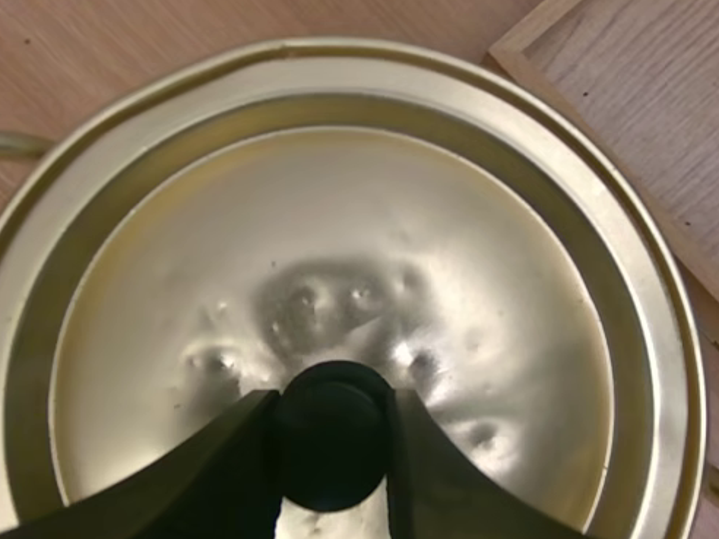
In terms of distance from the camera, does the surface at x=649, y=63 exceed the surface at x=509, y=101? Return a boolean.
true
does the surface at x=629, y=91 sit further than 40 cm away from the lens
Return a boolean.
false
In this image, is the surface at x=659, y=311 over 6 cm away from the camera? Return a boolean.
true
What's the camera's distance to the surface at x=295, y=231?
14.1 cm from the camera.
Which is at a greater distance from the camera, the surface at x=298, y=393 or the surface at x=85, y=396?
Probably the surface at x=85, y=396.
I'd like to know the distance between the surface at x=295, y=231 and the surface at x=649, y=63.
They're about 14.4 cm apart.
